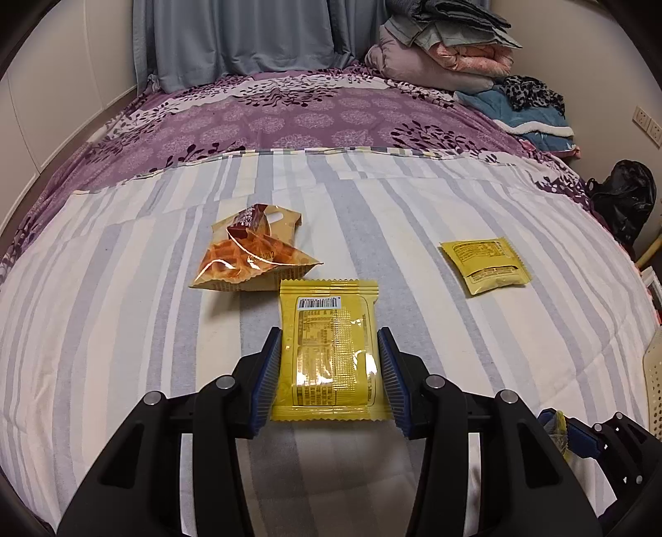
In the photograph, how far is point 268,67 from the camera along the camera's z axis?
2.883 ft

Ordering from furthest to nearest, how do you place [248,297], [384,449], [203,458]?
1. [248,297]
2. [384,449]
3. [203,458]

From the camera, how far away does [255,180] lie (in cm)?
34.7

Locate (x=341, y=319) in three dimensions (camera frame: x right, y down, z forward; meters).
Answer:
(0.006, 0.023, 0.121)

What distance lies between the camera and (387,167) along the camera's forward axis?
412 millimetres

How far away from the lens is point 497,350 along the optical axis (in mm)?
145

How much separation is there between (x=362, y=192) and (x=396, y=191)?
42 millimetres

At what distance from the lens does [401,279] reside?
0.598 ft

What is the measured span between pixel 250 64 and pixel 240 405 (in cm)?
132.6

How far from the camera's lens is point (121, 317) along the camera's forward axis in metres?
0.154

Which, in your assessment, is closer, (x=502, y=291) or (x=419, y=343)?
(x=419, y=343)

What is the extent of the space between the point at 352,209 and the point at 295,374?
17.3cm

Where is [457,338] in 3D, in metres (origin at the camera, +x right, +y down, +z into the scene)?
(0.086, 0.045, 0.151)

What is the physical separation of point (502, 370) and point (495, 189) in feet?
0.937

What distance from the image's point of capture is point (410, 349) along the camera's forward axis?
146 mm

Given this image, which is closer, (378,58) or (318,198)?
(318,198)

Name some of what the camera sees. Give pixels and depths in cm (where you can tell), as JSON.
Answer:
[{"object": "flat yellow snack packet", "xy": [329, 352], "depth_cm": 11.1}, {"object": "purple floral cover", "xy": [309, 115], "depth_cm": 55.4}, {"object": "grey-striped sheet", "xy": [125, 330], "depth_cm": 14.7}, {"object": "black bag", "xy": [624, 199]}, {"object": "orange waffle bag", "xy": [253, 261], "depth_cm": 15.3}]

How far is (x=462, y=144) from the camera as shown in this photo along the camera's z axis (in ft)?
1.784
